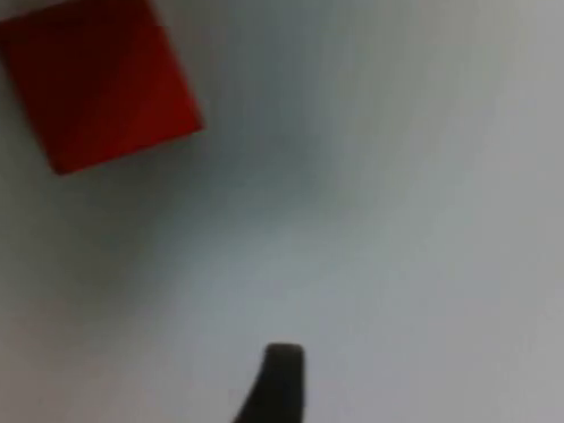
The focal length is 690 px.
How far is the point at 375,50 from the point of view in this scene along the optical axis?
280mm

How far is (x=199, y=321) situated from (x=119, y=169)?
6.7 centimetres

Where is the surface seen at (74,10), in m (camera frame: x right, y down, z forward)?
(-0.065, -0.063, 0.216)

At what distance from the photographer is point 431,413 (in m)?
0.294

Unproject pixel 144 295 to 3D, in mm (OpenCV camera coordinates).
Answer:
(-54, 33, 269)

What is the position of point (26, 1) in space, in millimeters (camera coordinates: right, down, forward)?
(-94, -77, 254)

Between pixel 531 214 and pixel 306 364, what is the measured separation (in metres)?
0.113

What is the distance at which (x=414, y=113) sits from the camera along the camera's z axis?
0.932 ft

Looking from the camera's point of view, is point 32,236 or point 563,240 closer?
point 32,236

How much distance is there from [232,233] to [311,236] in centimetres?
3.2

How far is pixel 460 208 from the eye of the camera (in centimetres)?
29.0

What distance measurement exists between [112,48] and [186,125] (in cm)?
3.3

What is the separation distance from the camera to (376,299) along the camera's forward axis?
11.25 inches

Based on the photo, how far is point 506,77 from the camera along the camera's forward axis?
0.290 m

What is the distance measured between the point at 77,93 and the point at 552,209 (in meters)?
0.198

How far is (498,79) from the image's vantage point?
0.290 metres

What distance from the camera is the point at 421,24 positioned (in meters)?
0.283

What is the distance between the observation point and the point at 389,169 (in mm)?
284

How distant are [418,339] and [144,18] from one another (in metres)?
0.168
